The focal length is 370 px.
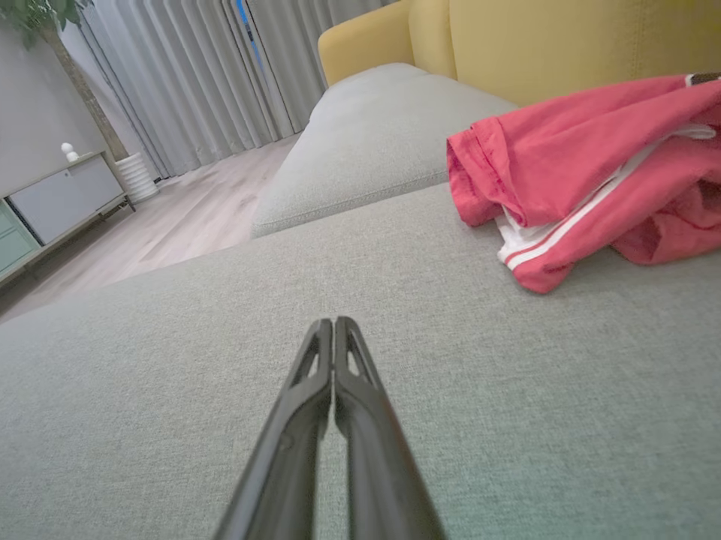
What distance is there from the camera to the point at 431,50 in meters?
1.704

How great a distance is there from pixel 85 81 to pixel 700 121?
385.2 cm

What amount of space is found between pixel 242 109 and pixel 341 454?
3761 millimetres

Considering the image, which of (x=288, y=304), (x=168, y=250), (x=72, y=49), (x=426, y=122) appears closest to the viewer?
(x=288, y=304)

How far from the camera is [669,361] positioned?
168mm

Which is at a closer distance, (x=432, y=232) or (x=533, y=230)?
(x=533, y=230)

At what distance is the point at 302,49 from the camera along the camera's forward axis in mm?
3208

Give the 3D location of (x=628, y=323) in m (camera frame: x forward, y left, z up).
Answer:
(0.190, -0.132, -0.027)

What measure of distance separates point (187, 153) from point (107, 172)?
3.629 feet

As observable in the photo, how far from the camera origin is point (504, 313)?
21.4 cm

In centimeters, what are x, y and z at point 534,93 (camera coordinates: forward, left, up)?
(73.9, -32.3, 33.0)

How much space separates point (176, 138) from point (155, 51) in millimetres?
720

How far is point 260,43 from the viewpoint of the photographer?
3.178 meters

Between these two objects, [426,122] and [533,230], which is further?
[426,122]

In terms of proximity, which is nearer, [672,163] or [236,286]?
[672,163]

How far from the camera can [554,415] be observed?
160 mm

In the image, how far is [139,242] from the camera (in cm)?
200.1

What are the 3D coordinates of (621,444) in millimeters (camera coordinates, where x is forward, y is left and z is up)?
(145, -102, -68)

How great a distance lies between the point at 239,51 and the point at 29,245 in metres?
2.311

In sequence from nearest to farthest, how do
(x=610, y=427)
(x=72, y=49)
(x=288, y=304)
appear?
(x=610, y=427) < (x=288, y=304) < (x=72, y=49)

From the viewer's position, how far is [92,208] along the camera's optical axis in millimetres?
2369

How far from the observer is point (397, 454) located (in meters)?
0.060

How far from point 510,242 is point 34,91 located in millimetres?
3530
